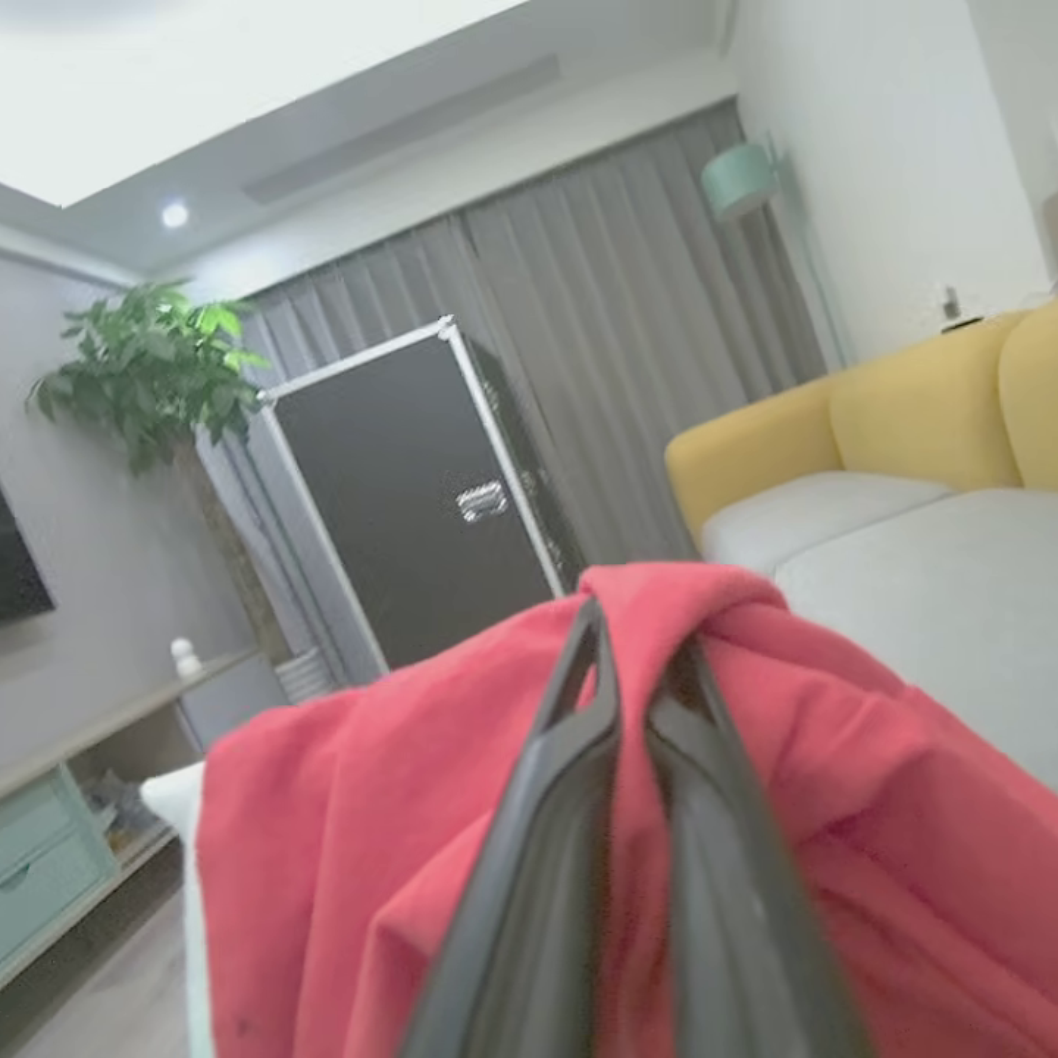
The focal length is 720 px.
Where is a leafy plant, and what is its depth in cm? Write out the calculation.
Position in the image: (152, 384)
Opposite edges: (42, 412), (238, 345)
Size in the image = √((238 − 42)² + (412 − 345)²) = 207 px
Actual size ≈ 74.3 cm
Distance = focal length × actual size / size in the image = 720 × 74.3 / 207 = 258.4 cm
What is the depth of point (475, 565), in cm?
249.6
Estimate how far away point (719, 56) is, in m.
3.249
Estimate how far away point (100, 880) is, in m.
1.694
